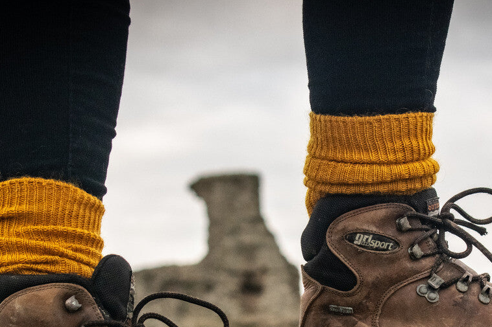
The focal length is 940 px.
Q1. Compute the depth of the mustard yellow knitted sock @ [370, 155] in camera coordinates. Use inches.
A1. 32.4 in

